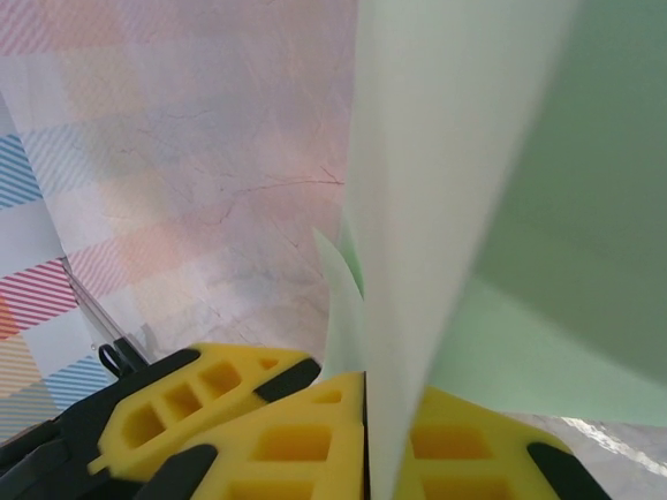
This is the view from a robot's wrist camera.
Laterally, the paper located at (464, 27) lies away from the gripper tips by 1.7 centimeters right.
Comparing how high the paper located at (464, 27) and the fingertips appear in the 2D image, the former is higher.
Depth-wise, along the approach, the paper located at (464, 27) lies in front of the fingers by 2.5 centimeters.
